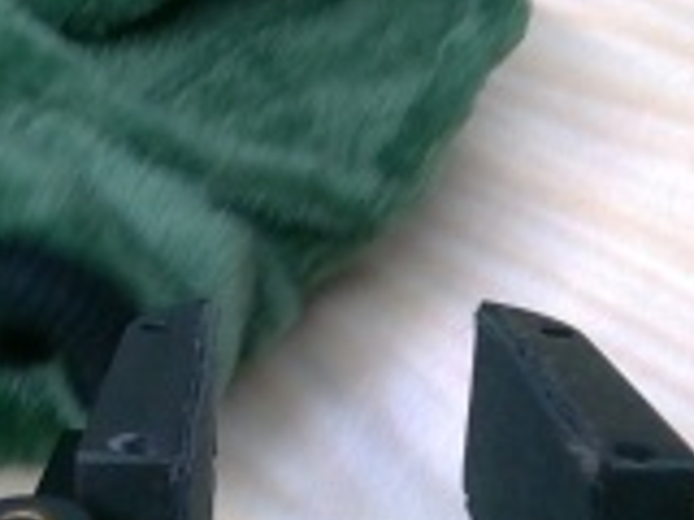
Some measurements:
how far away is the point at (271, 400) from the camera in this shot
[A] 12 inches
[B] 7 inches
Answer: [B] 7 inches
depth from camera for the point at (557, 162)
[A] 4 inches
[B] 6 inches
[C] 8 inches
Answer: [C] 8 inches
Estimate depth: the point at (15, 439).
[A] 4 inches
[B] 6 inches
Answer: [B] 6 inches
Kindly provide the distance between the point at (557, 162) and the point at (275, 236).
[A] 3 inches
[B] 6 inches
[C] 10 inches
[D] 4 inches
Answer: [A] 3 inches
